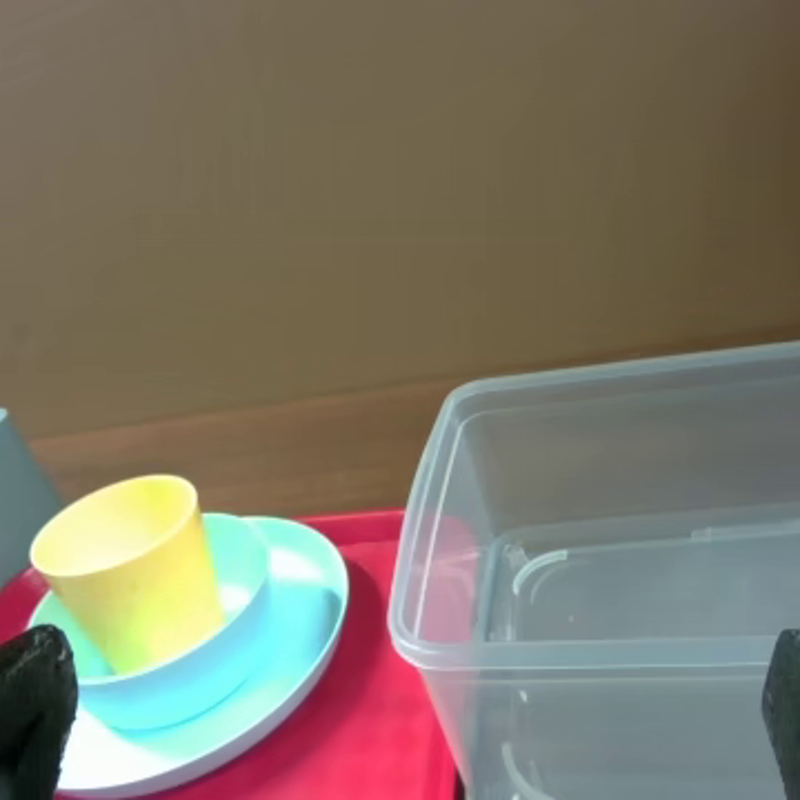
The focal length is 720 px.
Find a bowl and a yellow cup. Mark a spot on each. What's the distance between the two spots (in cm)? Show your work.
Bowl: at (152, 698), depth ≈ 30.1 cm
Yellow cup: at (123, 563), depth ≈ 29.8 cm
Offset in the image plane ≈ 5.9 cm
Depth offset = 30.1 − 29.8 = 0.3 cm
Distance = √(offset in the image plane² + depth offset²) = √(5.9² + 0.3²) = 5.9 cm
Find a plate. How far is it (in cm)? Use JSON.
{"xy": [118, 763], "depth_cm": 30.4}
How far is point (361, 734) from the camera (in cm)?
30.4
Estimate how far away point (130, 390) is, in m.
0.675
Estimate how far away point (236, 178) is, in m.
0.574
